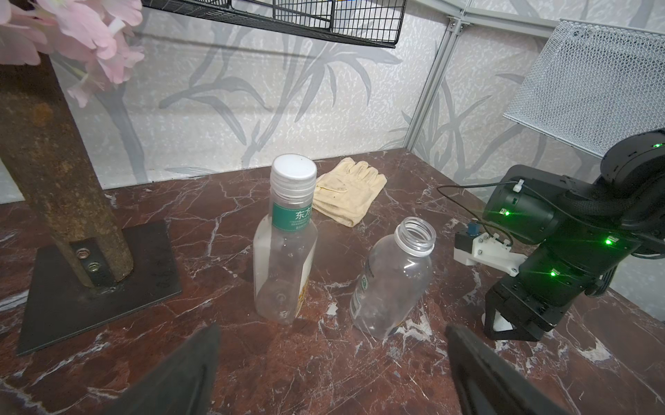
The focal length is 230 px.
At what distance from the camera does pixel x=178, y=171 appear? The scene depth at pixel x=178, y=171 is 49.9 cm.
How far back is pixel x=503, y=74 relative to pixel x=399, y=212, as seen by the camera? The distance from the camera to pixel x=503, y=74 exceeds that to pixel x=399, y=212 by 8.2 cm.
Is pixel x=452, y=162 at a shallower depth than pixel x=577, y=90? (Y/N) N
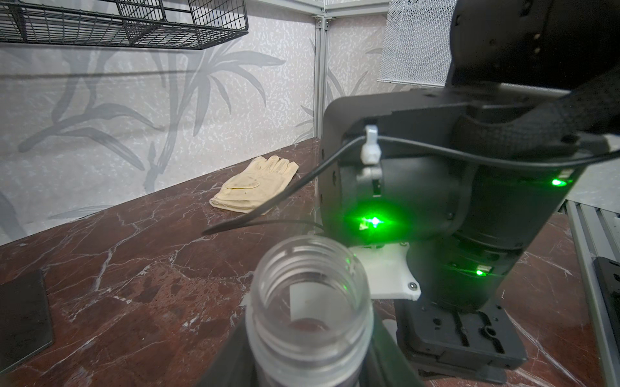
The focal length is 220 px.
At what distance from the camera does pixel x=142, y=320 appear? The scene depth at pixel x=142, y=320 is 25.8 cm.
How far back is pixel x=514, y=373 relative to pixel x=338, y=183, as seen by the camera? The distance from the camera to pixel x=514, y=373 exceeds that to pixel x=338, y=183 by 13.1 cm.
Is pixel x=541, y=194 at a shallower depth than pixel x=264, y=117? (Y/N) Y
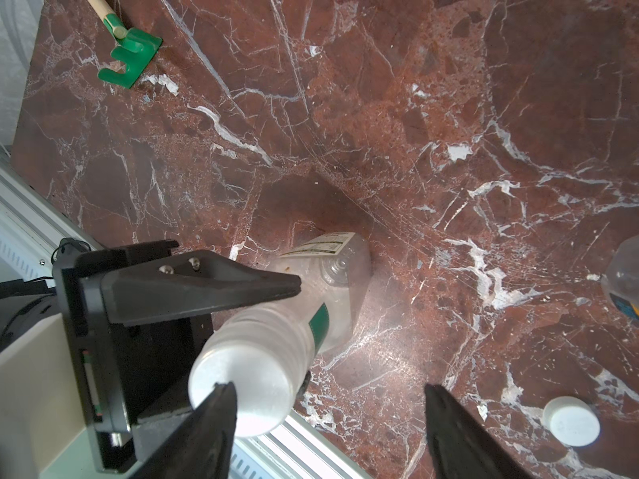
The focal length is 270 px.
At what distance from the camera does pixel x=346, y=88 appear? The scene depth at pixel x=346, y=88 is 27.3 cm.
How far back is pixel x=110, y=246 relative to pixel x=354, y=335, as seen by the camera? The distance from the camera to pixel x=110, y=246 exceeds that to pixel x=354, y=335 by 9.2 cm.
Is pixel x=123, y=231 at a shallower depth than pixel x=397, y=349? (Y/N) N
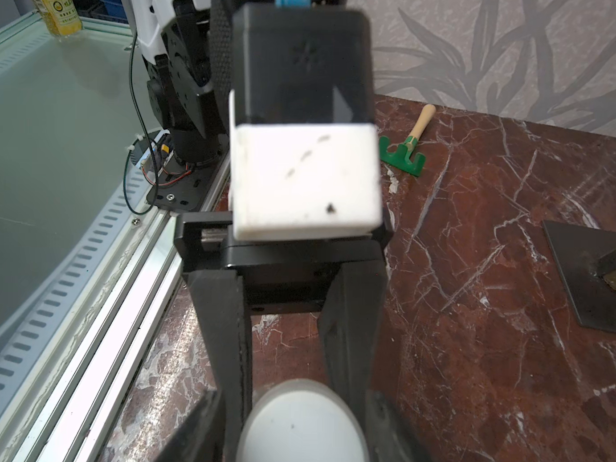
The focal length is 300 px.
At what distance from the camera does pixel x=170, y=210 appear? The scene depth at pixel x=170, y=210 is 38.8 cm.
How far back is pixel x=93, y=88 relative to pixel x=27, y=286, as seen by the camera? The distance from the camera to pixel x=93, y=88 exceeds that to pixel x=27, y=286 by 20.7 cm.
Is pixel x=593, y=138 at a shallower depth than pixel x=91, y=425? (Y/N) N
